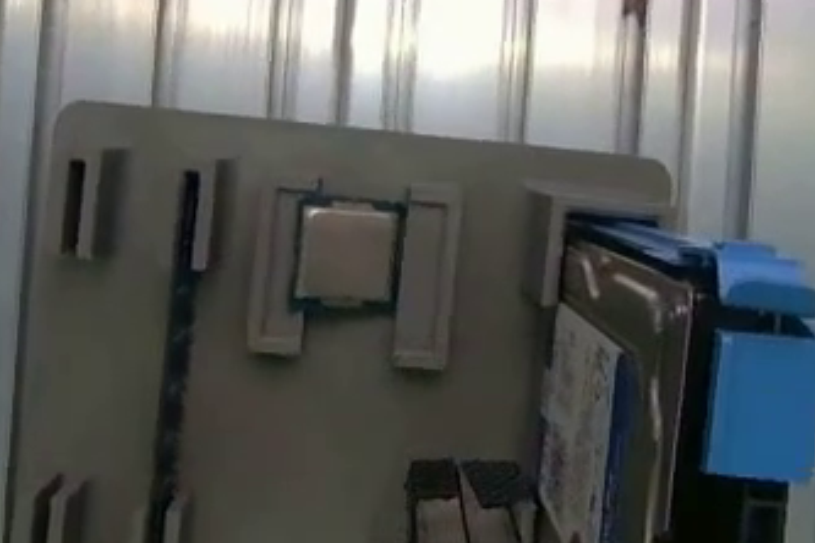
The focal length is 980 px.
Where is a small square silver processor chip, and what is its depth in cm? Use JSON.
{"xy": [346, 240], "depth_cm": 31.6}
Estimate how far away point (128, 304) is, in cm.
32.5
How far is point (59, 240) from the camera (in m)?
0.302
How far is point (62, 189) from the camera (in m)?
0.303
